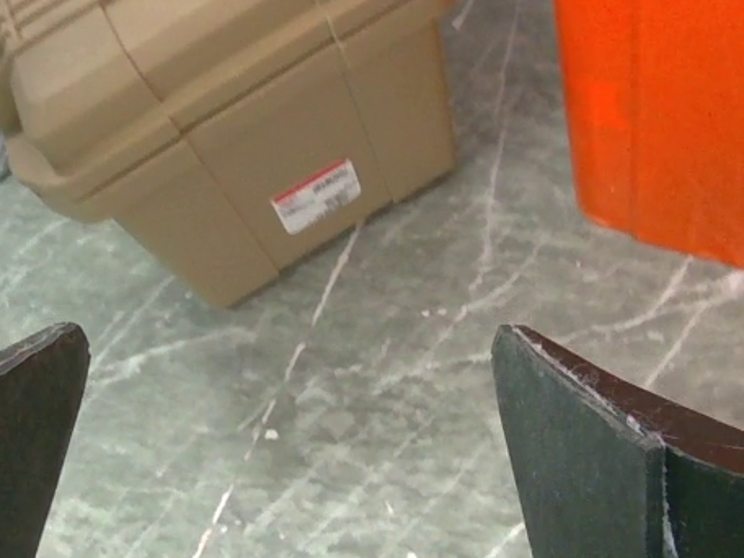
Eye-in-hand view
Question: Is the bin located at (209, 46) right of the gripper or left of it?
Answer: To reach the bin located at (209, 46), the hand has to go left.

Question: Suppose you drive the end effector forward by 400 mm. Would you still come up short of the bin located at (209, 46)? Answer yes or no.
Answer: no

